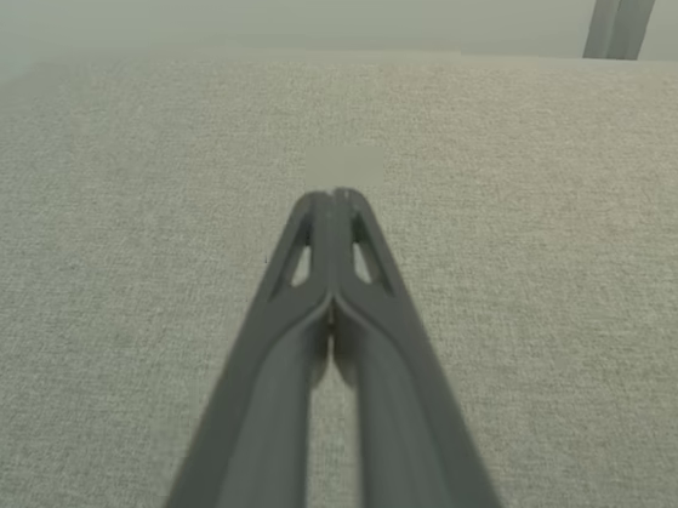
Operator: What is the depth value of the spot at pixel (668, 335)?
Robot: Roughly 10.0 inches
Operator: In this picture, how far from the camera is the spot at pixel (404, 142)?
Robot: Roughly 13.9 inches
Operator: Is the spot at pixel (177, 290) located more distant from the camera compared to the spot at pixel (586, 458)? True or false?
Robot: True
